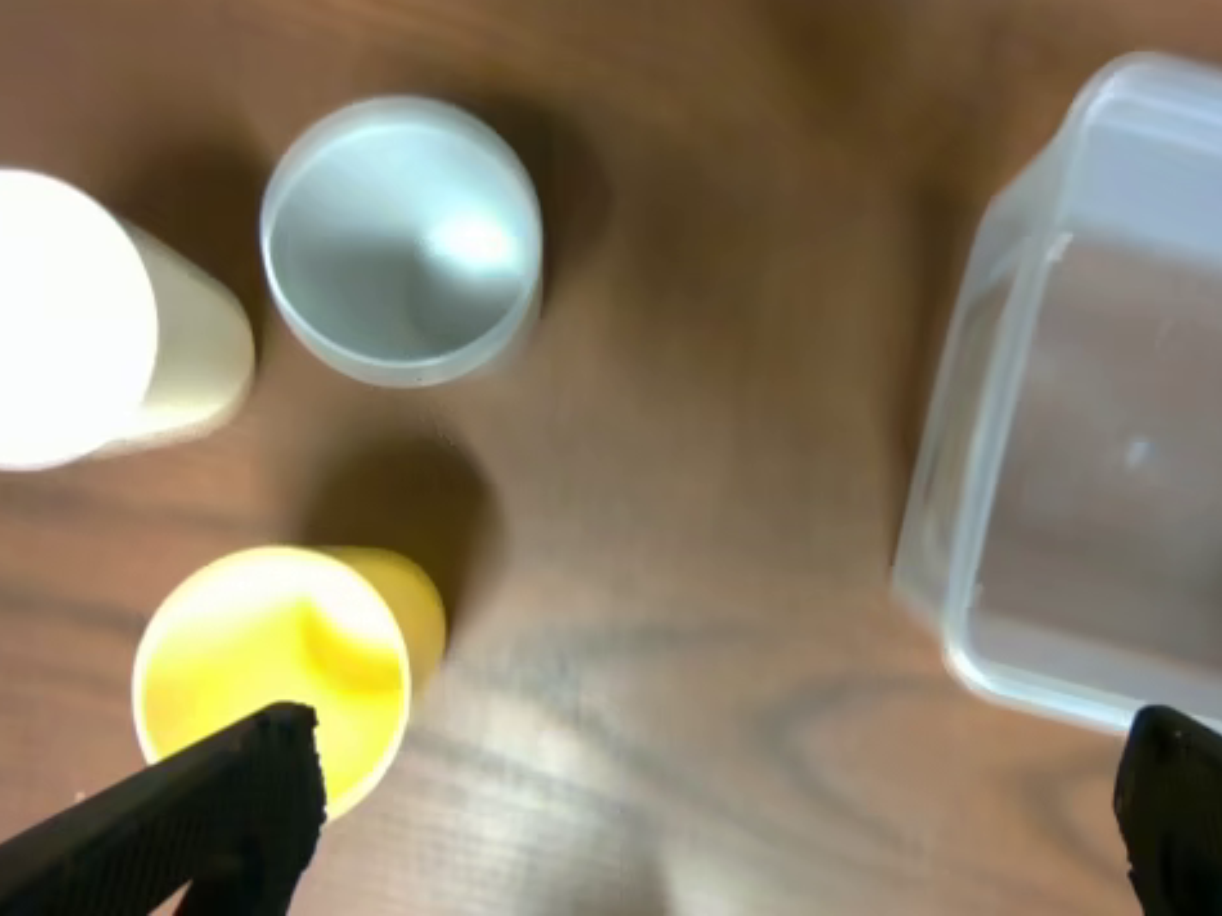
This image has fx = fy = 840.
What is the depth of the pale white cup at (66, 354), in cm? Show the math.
Real span ≈ 7.6 cm
Endpoints: (66, 183), (66, 461)
Span in the image = 461 − 183 = 278 px
Depth = focal length × real span ÷ span in the image = 840 × 7.6 ÷ 278 = 23.0 cm
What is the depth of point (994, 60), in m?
0.330
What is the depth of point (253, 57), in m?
0.310
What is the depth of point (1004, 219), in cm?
29.9
